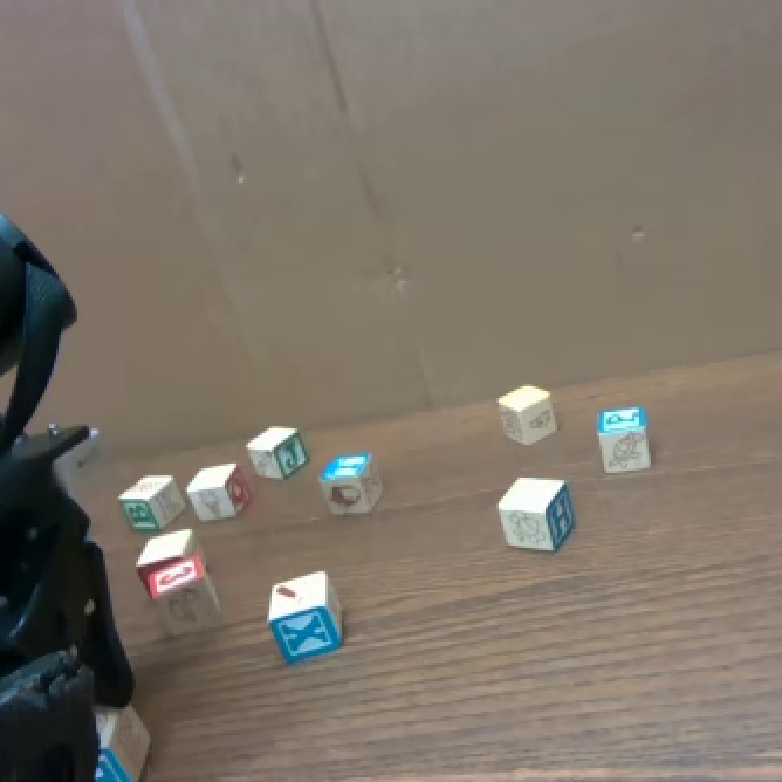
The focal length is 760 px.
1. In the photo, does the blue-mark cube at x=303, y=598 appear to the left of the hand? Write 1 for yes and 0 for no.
1
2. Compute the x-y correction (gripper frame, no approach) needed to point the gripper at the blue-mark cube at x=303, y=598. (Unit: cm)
left by 10 cm and down by 18 cm
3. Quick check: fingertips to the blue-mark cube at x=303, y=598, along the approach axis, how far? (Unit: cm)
25 cm
